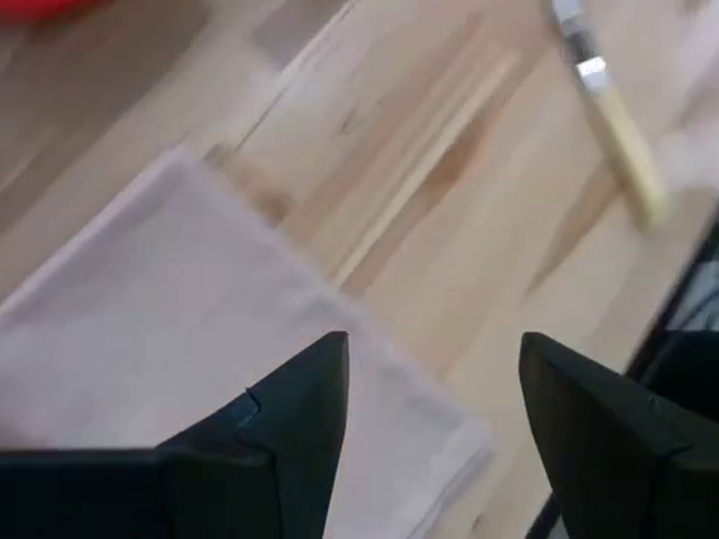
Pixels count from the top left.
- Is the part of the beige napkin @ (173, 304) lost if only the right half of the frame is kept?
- Yes.
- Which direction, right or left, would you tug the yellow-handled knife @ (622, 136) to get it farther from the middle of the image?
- Right.
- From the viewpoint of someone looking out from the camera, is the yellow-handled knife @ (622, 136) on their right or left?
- Right.
